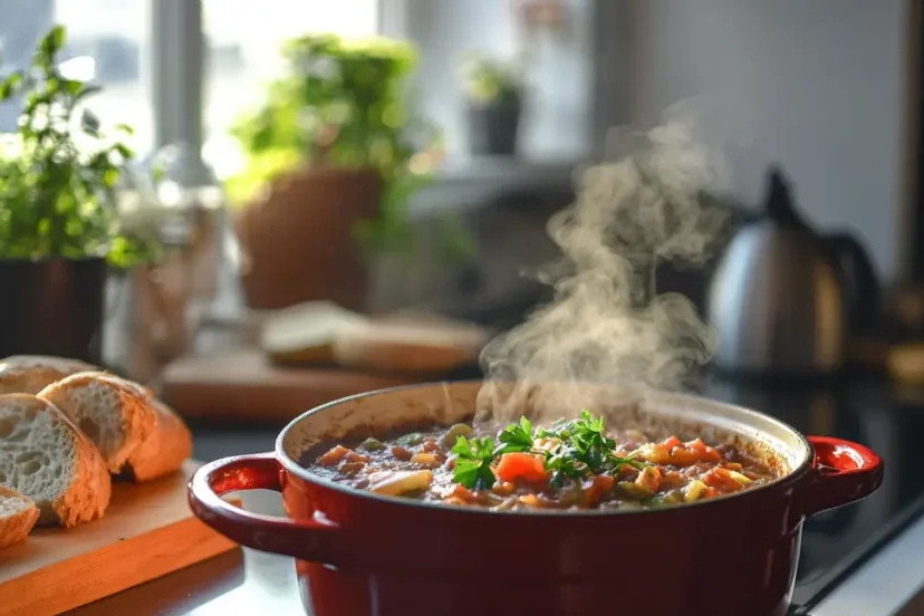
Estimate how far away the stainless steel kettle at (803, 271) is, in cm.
197.7
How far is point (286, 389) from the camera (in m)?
1.611
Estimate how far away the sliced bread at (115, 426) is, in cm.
108.6
